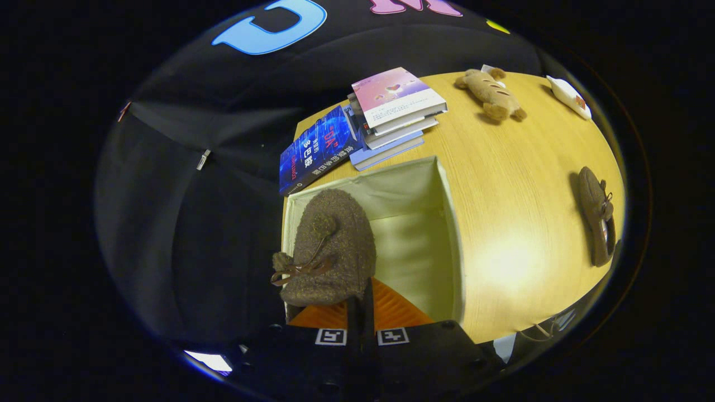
Operator: Which of these is closer to the viewer: the dark blue book near (318, 148) or the light wooden table near (503, 184)?
[A] the light wooden table
[B] the dark blue book
Robot: [A] the light wooden table
Operator: What is the depth value of the spot at pixel (396, 168)?
[A] 13.7 centimetres
[B] 19.4 centimetres
[C] 6.8 centimetres
[D] 9.6 centimetres
Robot: [B] 19.4 centimetres
Operator: What depth would a depth sensor at the camera report for the tan plush toy near (491, 94)?
[A] 15.0 centimetres
[B] 24.5 centimetres
Robot: [B] 24.5 centimetres
Operator: I need the actual distance from the tan plush toy near (491, 94) to the dark blue book near (318, 148), not the on-screen one.
[A] 182.9 centimetres
[B] 114.5 centimetres
[C] 44.9 centimetres
[D] 71.7 centimetres
Robot: [C] 44.9 centimetres
Operator: Which is nearer in depth, the spot at pixel (380, 79) or the spot at pixel (401, 305)?
[A] the spot at pixel (380, 79)
[B] the spot at pixel (401, 305)
Robot: [B] the spot at pixel (401, 305)
Operator: From the camera's viewpoint, is the spot at pixel (332, 307) closer in than the spot at pixel (234, 143)?
[A] No
[B] Yes
Robot: [B] Yes
